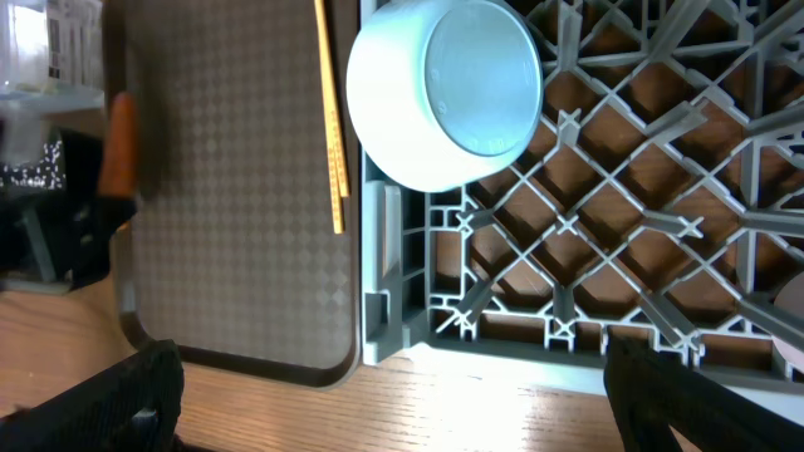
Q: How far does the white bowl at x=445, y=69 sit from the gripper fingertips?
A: About 15.2 centimeters straight-line.
